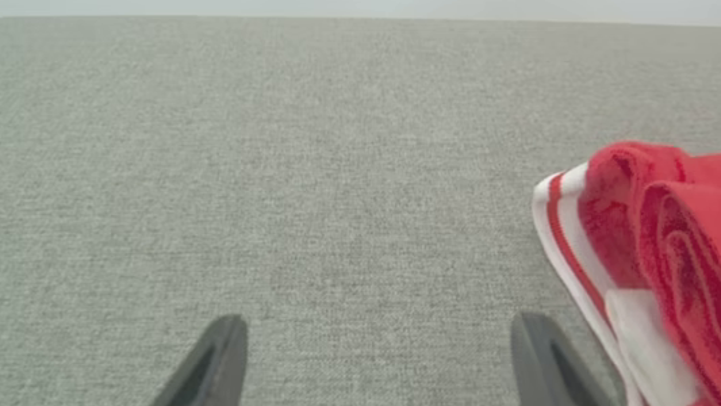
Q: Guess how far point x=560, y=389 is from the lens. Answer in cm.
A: It's 8.7 centimetres away.
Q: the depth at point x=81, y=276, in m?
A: It's roughly 0.204 metres from the lens.
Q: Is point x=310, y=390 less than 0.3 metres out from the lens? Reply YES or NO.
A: YES
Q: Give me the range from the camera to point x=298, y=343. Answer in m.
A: I'd estimate 0.183 metres.
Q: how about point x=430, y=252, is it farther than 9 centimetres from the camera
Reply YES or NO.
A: YES
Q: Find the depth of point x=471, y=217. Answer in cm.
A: 23.0 centimetres from the camera.
